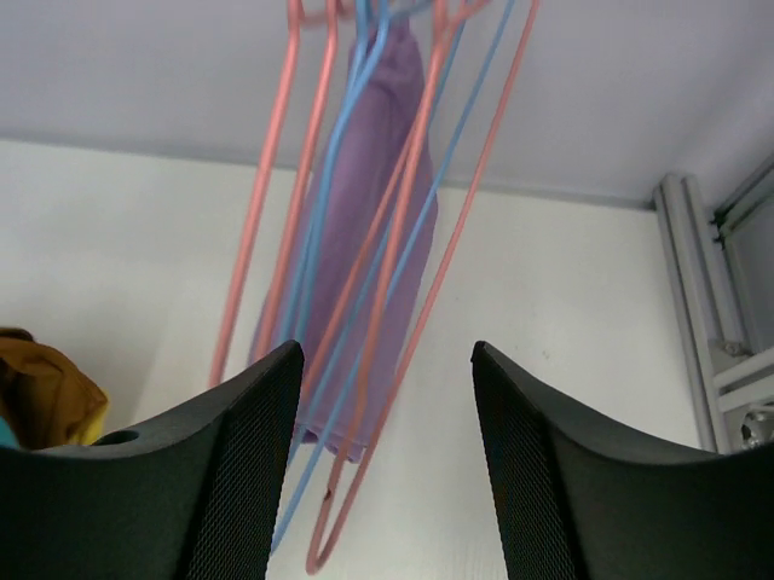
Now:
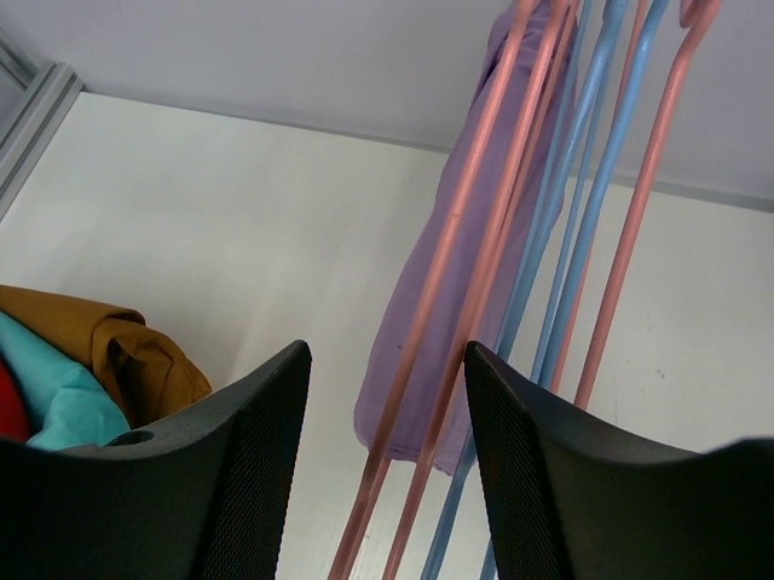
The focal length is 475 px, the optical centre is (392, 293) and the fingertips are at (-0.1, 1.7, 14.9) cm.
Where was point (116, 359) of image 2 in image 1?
[3, 377]
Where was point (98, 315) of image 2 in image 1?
out of view
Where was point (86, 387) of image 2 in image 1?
out of view
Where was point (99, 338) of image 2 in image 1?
out of view
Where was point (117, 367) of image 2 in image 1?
[4, 385]
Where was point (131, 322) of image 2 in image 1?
[17, 339]
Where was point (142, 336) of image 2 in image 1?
[29, 350]
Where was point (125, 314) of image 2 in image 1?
[10, 333]
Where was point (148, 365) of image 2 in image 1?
[37, 379]
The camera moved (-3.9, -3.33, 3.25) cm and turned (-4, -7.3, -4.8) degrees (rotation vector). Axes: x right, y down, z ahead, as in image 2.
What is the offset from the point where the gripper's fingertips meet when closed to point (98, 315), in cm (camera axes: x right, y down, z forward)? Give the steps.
Match in image 1: out of view, so can't triangulate
Depth ≈ 32.1 cm
Right of the camera ≈ -20.1 cm
Down from the camera ≈ 1.5 cm
Offset = (right, down, depth) - fingertips = (-20.1, 1.5, 32.1) - (-0.1, 1.7, 14.9) = (-20.0, -0.2, 17.2) cm
Would closing now pinch that exact spot? no
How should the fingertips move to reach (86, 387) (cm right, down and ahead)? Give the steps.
Match in image 1: out of view, so can't triangulate
Depth ≈ 28.5 cm
Right of the camera ≈ -18.6 cm
Down from the camera ≈ 5.7 cm
Offset = (right, down, depth) - fingertips = (-18.6, 5.7, 28.5) - (-0.1, 1.7, 14.9) = (-18.5, 4.0, 13.6) cm
Would closing now pinch that exact spot? no
